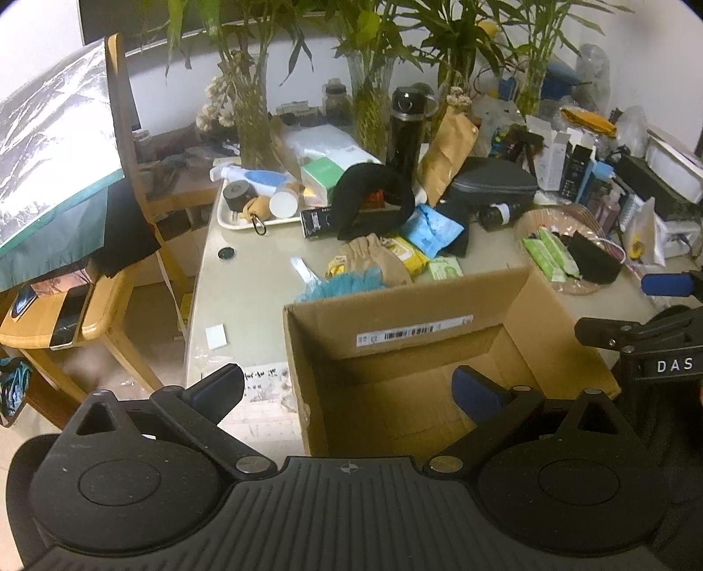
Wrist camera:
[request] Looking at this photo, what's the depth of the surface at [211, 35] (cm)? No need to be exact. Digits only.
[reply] 36
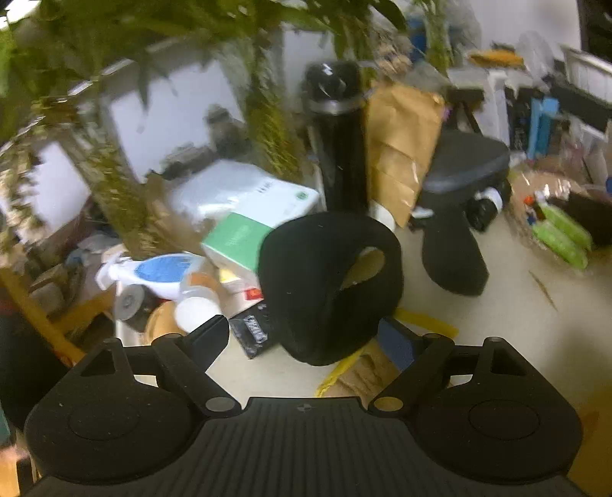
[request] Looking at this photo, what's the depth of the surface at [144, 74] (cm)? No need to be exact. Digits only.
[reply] 30
